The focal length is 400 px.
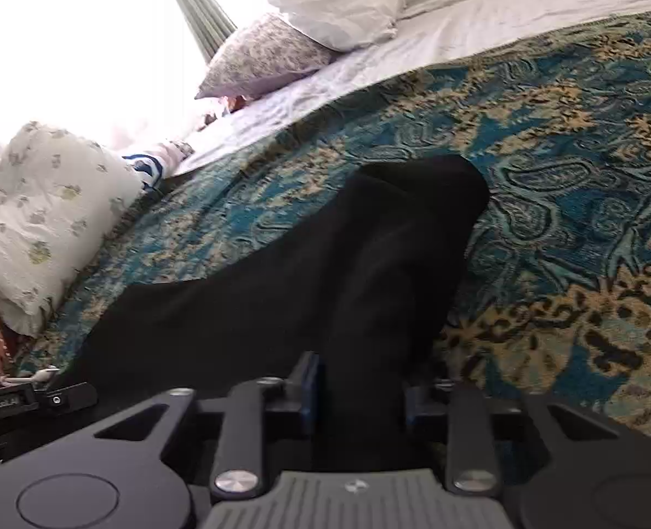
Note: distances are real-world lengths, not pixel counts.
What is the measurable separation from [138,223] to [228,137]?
0.997 ft

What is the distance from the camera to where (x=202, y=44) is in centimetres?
157.3

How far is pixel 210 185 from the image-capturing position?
621mm

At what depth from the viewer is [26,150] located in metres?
0.728

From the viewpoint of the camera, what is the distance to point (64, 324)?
0.557 meters

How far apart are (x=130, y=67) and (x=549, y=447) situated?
1.960m

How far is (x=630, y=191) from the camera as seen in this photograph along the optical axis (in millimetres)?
167

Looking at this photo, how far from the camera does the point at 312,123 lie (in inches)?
19.60

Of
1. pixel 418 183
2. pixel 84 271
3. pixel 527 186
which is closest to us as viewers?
pixel 418 183

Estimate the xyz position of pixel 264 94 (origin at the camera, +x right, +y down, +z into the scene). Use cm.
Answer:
(-19.0, -51.0, 115.1)

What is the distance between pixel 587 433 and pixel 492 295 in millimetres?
113

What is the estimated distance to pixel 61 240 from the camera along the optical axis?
2.104 ft

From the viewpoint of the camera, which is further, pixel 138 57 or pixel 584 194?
pixel 138 57

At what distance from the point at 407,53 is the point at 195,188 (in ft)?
1.452

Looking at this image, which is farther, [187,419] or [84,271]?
[84,271]

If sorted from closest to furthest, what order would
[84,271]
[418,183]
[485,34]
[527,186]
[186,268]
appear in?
[418,183], [527,186], [186,268], [485,34], [84,271]

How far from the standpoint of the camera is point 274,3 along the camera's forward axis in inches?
35.70

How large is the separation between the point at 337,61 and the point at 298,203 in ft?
2.408

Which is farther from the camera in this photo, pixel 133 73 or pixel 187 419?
pixel 133 73

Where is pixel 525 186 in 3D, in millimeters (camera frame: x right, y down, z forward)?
(117, -47, 218)

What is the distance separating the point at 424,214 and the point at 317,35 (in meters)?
0.983

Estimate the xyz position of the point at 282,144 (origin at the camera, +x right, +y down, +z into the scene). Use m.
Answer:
(-0.057, -0.155, 0.516)

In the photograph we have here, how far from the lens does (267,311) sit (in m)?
0.204
